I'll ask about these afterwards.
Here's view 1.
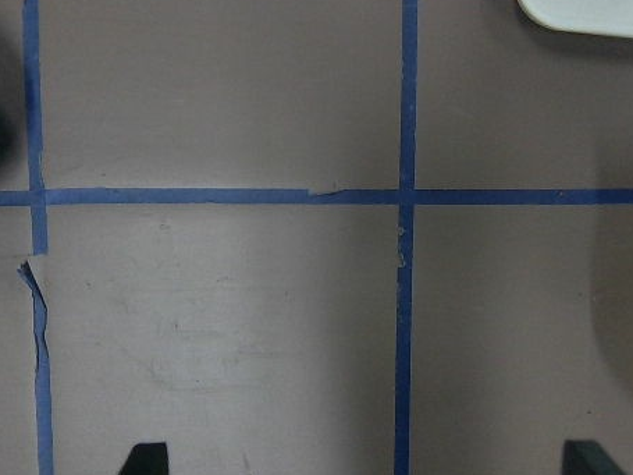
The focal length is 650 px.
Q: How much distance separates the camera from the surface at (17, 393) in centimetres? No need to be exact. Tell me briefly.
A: 43 cm.
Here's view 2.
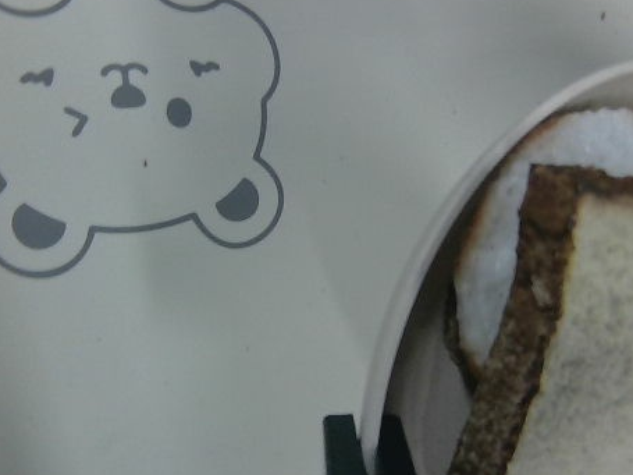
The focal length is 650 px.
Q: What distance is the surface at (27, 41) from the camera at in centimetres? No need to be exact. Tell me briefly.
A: 22 cm.
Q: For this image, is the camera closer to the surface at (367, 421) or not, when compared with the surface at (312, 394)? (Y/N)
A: Y
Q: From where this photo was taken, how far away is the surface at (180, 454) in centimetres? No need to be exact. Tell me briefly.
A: 23 cm.
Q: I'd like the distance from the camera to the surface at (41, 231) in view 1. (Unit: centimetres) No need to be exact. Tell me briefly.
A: Close to 42 cm.
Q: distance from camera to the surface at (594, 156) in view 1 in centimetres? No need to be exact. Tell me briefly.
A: Its depth is about 42 cm.
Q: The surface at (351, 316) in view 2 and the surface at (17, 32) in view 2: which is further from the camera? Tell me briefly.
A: Looks like the surface at (351, 316) in view 2.
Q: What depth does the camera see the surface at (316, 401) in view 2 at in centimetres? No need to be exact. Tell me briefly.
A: Estimated at 25 cm.
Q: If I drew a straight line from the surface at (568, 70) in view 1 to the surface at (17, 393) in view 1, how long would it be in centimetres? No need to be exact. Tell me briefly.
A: Around 42 cm.
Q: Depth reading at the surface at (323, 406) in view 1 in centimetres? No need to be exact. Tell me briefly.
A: Roughly 44 cm from the viewpoint.
